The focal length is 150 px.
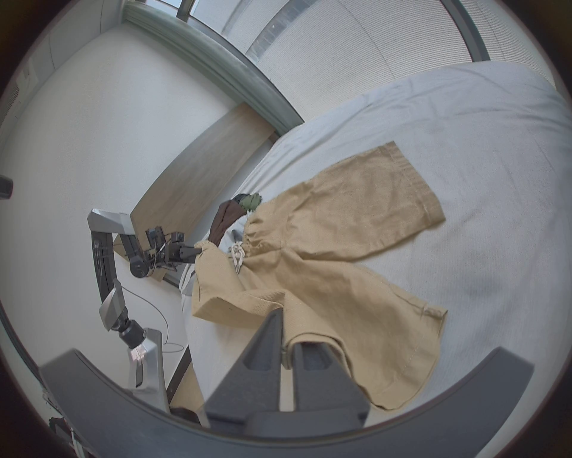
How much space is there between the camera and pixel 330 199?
31.1 cm

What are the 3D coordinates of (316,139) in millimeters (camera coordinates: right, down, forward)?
(139, -403, 621)

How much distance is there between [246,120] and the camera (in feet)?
3.641

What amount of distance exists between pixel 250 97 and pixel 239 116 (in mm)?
188

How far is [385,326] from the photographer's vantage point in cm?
11.9

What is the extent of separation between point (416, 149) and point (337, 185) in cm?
17.7

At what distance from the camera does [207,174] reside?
96.9cm

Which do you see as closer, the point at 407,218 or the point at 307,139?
the point at 407,218

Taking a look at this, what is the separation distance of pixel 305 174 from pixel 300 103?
1009 millimetres

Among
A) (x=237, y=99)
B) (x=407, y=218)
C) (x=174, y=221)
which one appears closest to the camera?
(x=407, y=218)

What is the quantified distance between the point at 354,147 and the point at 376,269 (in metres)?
0.341

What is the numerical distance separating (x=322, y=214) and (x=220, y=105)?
1.412 m

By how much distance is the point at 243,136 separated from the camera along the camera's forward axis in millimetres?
1104

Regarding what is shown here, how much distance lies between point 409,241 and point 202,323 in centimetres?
52.6

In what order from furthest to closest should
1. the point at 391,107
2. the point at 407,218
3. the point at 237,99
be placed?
the point at 237,99 > the point at 391,107 > the point at 407,218

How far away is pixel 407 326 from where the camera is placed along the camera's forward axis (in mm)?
106

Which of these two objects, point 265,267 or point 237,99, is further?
point 237,99

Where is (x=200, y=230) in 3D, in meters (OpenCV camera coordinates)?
(-0.576, 0.007, 0.964)

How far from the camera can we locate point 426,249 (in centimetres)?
13.8

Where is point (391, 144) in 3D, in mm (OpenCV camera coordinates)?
(225, -182, 261)

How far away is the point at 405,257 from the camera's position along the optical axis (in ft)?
0.502

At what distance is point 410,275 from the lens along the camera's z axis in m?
0.139

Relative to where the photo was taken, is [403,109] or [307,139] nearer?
[403,109]
